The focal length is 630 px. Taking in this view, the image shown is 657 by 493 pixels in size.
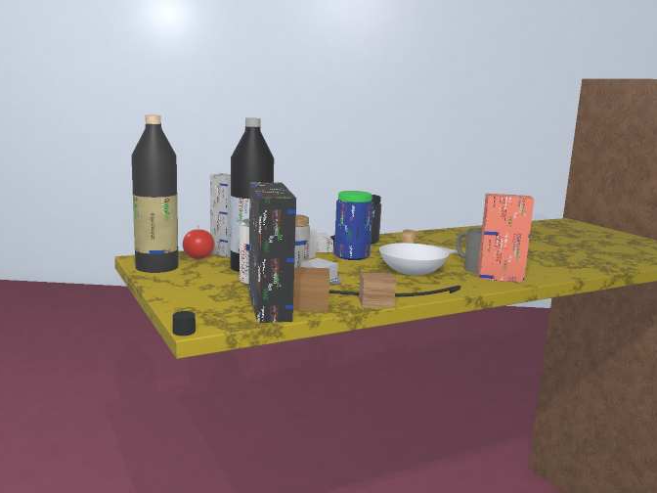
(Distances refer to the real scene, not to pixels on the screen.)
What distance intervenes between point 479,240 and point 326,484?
3.805 ft

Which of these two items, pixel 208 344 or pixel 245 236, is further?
pixel 245 236

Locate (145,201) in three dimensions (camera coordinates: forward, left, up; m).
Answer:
(1.223, 0.362, 0.088)

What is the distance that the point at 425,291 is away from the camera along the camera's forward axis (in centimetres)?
119.7

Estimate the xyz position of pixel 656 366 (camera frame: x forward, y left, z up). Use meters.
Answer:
(1.786, -0.920, -0.336)

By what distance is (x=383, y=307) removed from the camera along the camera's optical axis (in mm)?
1118

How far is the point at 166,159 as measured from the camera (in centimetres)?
121.7

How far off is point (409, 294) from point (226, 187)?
46.9 centimetres

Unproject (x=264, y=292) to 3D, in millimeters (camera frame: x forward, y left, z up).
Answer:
(1008, 104, -75)

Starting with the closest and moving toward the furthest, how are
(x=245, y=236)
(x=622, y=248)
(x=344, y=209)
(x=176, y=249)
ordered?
(x=245, y=236)
(x=176, y=249)
(x=344, y=209)
(x=622, y=248)

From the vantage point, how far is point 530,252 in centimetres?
155.5

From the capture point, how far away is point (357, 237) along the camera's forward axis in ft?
4.587

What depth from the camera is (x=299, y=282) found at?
1.071 m

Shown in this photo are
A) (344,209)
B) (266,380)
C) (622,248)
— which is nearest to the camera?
(344,209)

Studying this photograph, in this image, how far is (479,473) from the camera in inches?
86.81

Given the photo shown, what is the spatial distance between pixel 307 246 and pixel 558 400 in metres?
1.241

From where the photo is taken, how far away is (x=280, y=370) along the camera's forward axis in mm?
2924

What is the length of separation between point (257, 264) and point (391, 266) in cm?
40.1

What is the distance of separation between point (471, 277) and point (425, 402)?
58.80 inches

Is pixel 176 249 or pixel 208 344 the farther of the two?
pixel 176 249

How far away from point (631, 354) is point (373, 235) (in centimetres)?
89.2

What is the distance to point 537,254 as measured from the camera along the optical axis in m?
1.539
